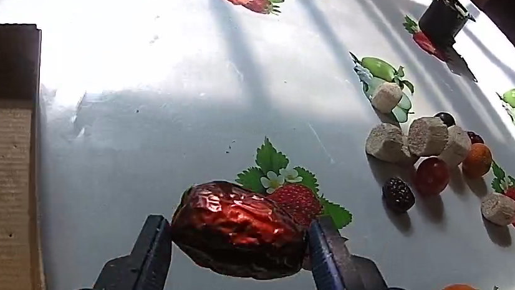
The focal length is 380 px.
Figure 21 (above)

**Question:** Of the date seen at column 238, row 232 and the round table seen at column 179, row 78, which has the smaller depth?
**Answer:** the date

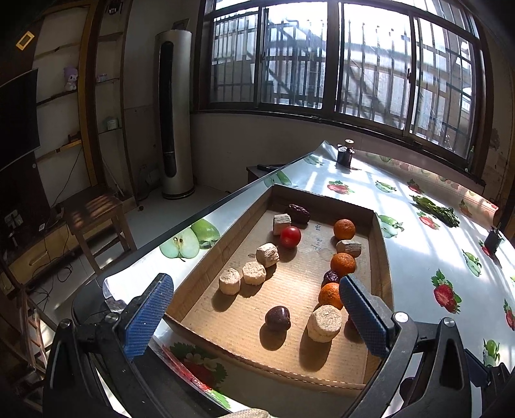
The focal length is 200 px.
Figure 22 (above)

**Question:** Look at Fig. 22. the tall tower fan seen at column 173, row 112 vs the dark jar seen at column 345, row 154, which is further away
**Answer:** the tall tower fan

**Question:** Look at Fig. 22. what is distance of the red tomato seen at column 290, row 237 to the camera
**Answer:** 26.0 cm

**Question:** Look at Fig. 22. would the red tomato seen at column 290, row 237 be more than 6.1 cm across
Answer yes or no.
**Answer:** no

